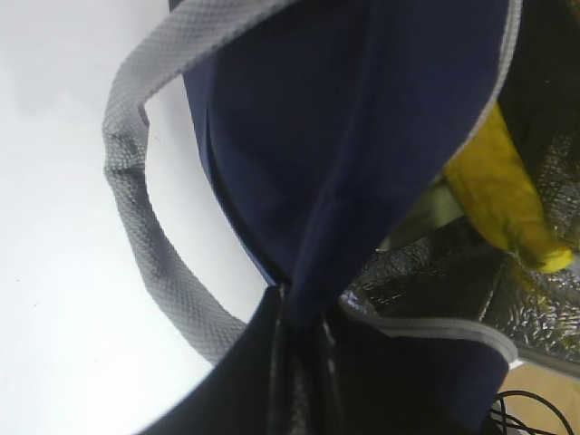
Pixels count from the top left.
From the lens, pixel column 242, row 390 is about 7 centimetres away.
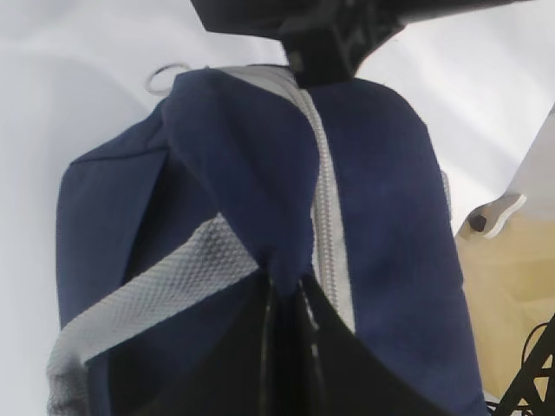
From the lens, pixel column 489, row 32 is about 50 centimetres away.
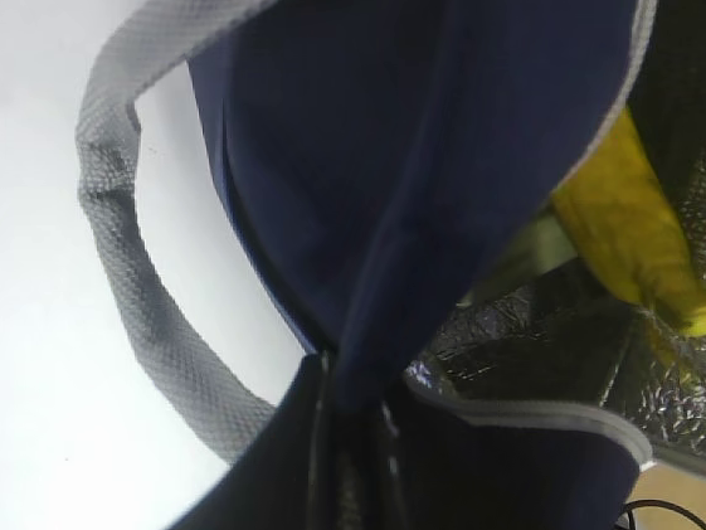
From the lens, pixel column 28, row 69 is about 26 centimetres away.
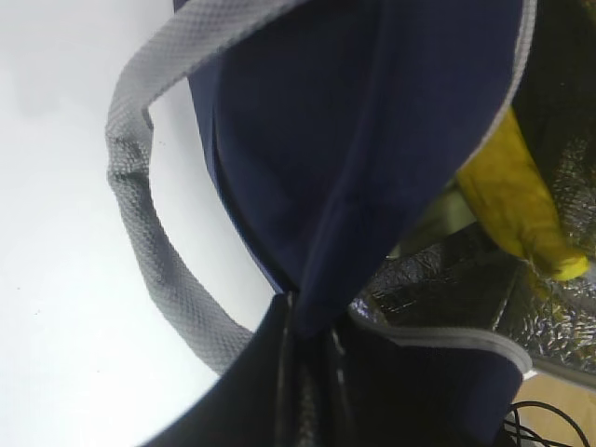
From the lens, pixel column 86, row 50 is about 27 centimetres away.
